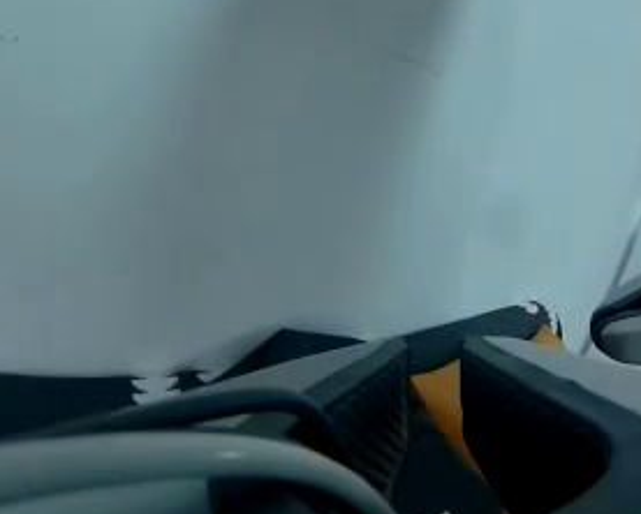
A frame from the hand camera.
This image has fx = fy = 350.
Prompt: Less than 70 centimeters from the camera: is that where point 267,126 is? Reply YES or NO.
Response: YES

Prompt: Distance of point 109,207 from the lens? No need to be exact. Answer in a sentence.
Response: By my estimate, point 109,207 is 29 centimeters from the camera.

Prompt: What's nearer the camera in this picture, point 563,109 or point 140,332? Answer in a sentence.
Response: From the camera's viewpoint, the closer of point 563,109 and point 140,332 is point 140,332.

